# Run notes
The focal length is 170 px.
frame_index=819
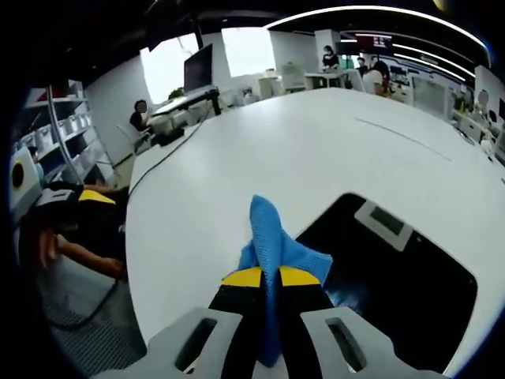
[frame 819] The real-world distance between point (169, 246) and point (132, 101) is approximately 496.7 cm.
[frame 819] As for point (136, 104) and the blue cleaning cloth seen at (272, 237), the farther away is point (136, 104).
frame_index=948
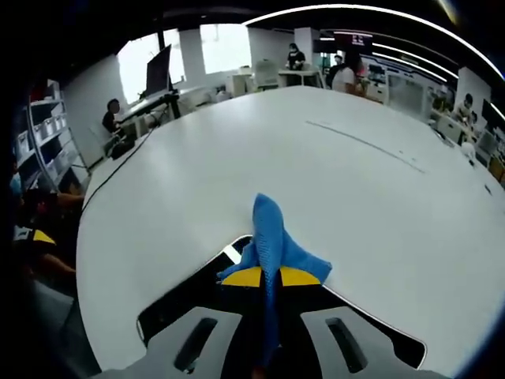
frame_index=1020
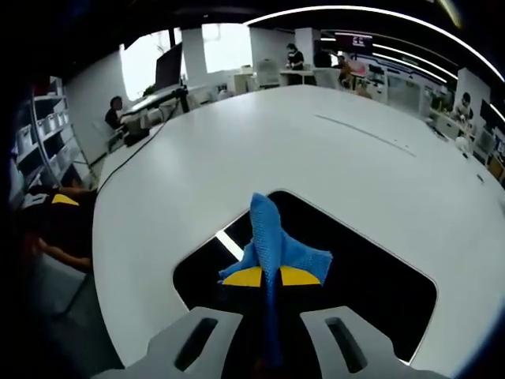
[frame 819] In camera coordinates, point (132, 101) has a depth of 289.4 cm.
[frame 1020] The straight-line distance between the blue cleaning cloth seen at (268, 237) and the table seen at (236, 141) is 24.4 cm.
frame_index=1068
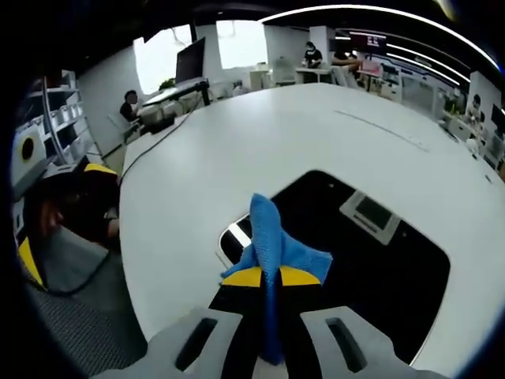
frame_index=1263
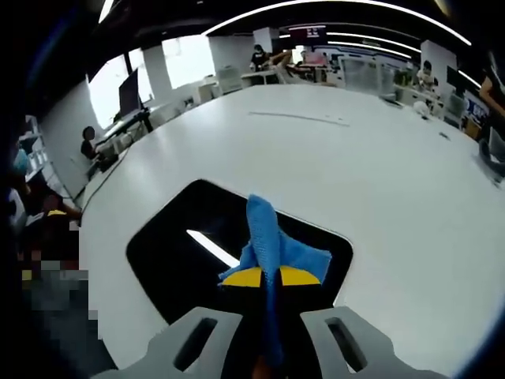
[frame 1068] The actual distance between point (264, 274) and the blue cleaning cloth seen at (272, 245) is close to 2.4 cm.
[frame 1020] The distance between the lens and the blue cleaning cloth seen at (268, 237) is 12.1 cm.
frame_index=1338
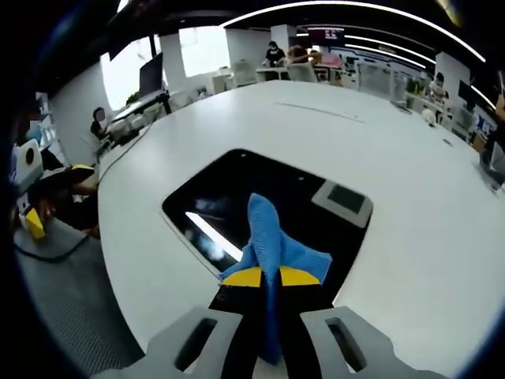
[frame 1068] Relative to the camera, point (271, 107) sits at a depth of 46.9 cm.
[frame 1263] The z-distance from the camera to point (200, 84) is 420.7 cm.
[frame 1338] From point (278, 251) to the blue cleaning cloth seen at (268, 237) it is 1.3 cm.
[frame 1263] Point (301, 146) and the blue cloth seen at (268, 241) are 20.6 cm apart.
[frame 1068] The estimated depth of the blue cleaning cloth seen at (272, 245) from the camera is 11.7 cm.
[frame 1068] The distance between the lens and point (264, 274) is 9.8 cm.
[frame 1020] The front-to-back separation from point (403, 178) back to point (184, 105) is 57.7 cm.
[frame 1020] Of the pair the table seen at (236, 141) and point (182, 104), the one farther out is point (182, 104).
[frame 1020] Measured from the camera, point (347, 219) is 16.5 cm away.
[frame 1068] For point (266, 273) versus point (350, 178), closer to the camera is point (266, 273).
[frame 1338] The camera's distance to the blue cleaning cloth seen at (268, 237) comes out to 11.7 cm.
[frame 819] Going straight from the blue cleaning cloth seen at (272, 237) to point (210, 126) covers 49.3 cm.
